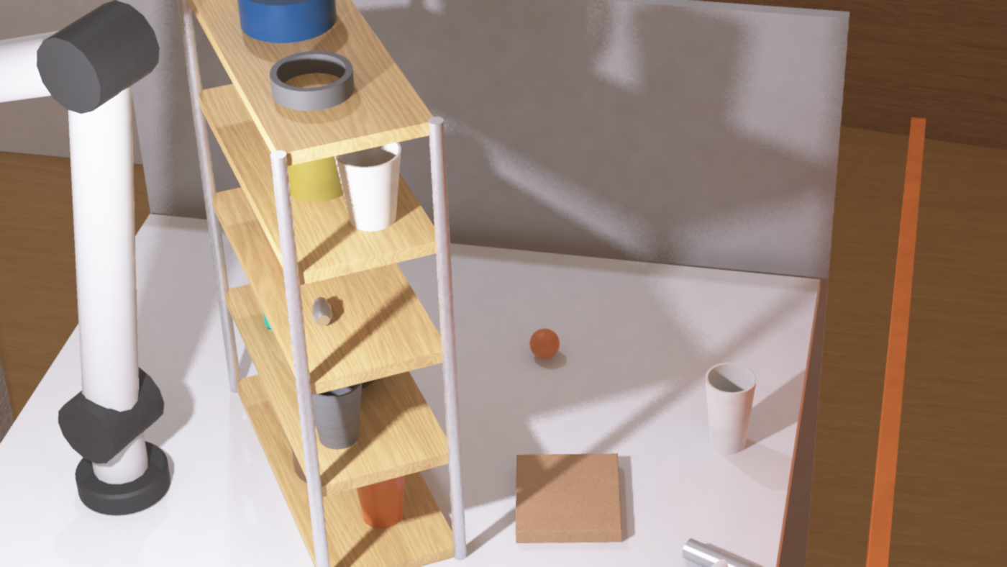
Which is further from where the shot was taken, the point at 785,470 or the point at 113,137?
the point at 785,470

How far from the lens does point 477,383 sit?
9.157 feet

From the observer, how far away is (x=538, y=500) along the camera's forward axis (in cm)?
255.6

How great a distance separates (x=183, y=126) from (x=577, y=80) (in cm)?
63.4

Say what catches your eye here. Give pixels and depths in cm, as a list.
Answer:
- cup (370, 186): 220.6 cm

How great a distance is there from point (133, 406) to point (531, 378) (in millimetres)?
573

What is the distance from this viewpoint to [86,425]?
8.252ft

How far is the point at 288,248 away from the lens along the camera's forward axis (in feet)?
7.068

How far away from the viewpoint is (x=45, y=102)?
497.2 centimetres

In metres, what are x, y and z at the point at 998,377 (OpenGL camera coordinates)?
(1.043, -0.198, -4.223)

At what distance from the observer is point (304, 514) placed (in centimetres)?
255.4

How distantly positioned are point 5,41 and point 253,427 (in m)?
0.679

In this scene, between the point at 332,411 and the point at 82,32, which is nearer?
the point at 82,32

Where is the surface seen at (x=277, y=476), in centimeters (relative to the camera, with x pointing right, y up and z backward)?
(-29.6, -25.3, -261.9)

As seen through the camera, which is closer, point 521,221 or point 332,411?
point 332,411

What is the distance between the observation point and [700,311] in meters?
2.916

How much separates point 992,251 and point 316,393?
2.685m

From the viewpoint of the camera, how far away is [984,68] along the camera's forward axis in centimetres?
485.9
